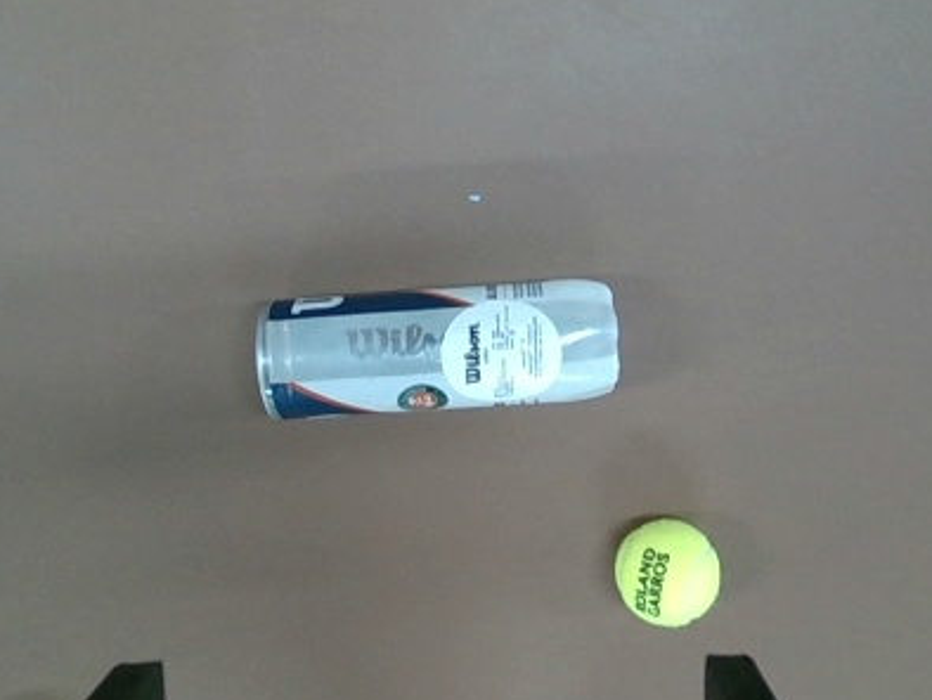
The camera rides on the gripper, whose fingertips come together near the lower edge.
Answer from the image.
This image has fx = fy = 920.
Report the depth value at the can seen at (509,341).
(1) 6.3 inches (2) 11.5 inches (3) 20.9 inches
(3) 20.9 inches
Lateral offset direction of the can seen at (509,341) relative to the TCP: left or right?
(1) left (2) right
(2) right
